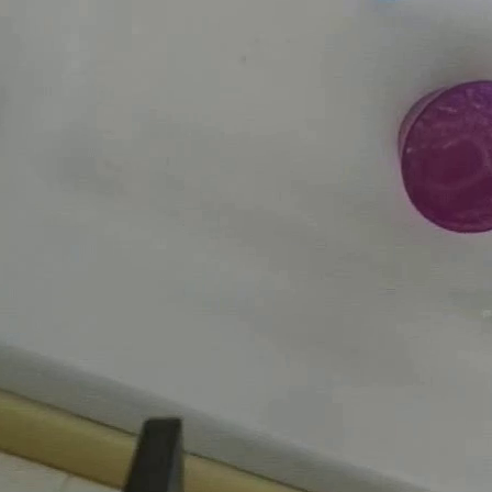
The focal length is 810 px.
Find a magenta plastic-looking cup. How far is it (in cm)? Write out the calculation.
Location: (473, 135)
Endpoints: (470, 81), (483, 231)
Span in pixels = √((483 - 470)² + (231 - 81)²) = 151 px
Physical span ≈ 7.6 cm
Depth = focal length · physical span / span in pixels = 810 · 7.6 / 151 = 40.8 cm
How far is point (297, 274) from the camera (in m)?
0.525
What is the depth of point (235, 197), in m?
0.507
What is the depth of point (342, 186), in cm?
50.1
